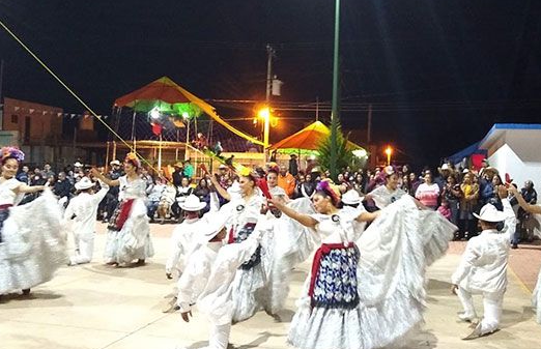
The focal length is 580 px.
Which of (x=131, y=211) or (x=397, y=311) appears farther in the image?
(x=131, y=211)

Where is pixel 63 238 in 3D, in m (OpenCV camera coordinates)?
(-2.73, 0.85, 7.62)

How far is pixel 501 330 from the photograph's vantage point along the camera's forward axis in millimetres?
6582

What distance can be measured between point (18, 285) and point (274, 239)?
323 centimetres

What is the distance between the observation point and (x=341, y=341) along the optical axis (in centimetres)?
504

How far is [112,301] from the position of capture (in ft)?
24.5

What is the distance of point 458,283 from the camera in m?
6.83

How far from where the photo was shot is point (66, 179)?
1949 cm

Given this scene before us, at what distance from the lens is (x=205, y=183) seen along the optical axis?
17933mm

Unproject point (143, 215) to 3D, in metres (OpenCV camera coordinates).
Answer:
(-2.23, 0.73, 10.11)

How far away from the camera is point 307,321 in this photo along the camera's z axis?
17.1 feet

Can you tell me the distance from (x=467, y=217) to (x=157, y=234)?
27.5 ft

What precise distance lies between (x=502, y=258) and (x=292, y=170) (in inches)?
566

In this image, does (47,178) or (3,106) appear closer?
(47,178)

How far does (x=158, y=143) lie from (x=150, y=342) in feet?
61.4

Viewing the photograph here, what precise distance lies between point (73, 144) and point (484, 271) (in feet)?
119

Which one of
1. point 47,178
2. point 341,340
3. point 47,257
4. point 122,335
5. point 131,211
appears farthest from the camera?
point 47,178

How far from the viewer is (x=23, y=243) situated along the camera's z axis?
23.8 ft

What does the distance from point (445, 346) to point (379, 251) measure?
3.99ft

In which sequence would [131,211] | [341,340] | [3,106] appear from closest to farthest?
1. [341,340]
2. [131,211]
3. [3,106]

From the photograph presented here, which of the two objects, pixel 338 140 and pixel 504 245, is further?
pixel 338 140

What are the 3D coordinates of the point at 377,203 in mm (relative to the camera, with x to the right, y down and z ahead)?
(1581, 428, 8457)

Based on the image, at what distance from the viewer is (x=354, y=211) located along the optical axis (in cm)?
546
